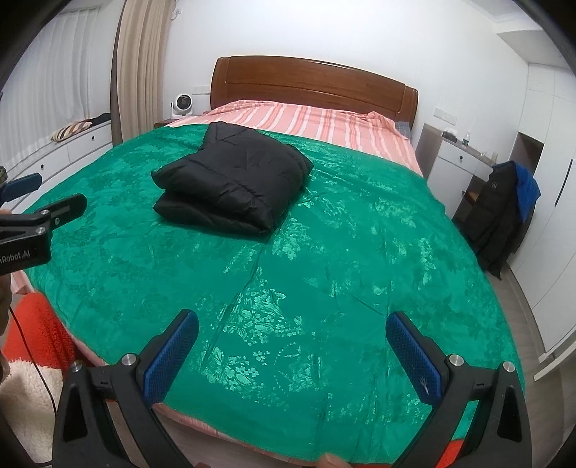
Find which of the spot at pixel (151, 125) and the spot at pixel (404, 193) lies farther from the camera.
Answer: the spot at pixel (151, 125)
Give me the range from the camera to the spot at pixel (247, 128).
Answer: 52.1cm
Can you tell how far the spot at pixel (377, 209) is from the camera?
Answer: 57.8cm
